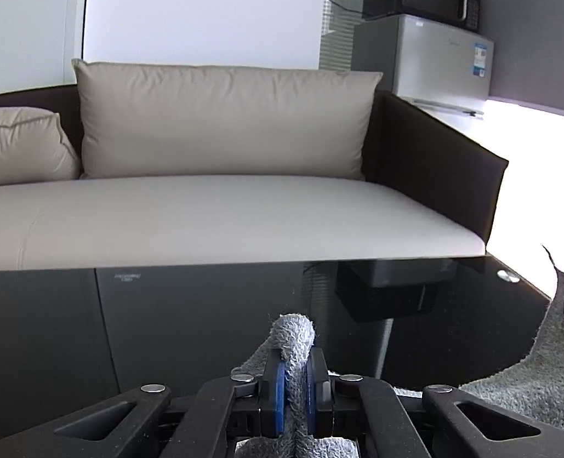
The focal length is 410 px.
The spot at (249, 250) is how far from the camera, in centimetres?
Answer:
From the viewpoint of this photo, the spot at (249, 250) is 70.7 centimetres away.
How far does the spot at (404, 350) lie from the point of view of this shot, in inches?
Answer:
The distance from the camera to the spot at (404, 350) is 16.2 inches.
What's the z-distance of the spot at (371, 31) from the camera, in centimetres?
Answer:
In this image, the depth of the spot at (371, 31) is roughly 164.9 centimetres.
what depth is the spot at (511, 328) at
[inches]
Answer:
The camera is separated from the spot at (511, 328) by 17.7 inches.
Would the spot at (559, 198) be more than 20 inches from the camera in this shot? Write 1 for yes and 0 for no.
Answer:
1
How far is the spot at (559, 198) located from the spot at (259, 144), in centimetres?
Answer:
The spot at (559, 198) and the spot at (259, 144) sit about 109.9 centimetres from each other.
